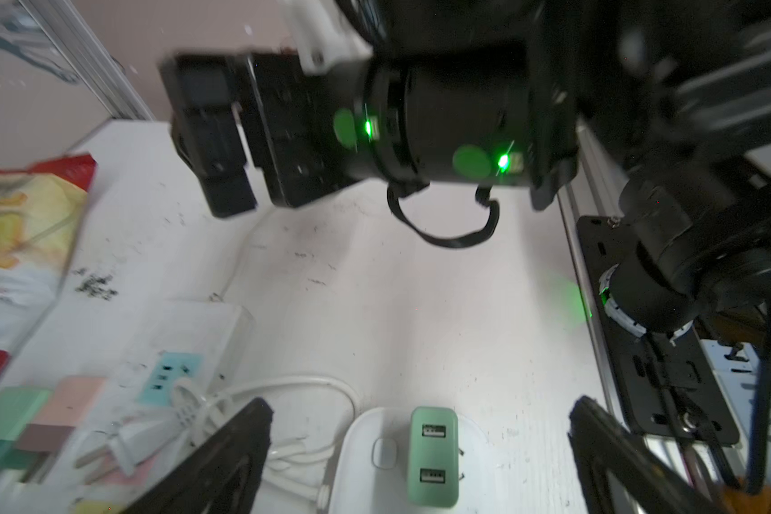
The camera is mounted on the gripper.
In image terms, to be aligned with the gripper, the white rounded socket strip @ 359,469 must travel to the right.
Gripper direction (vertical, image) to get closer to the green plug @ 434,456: down.
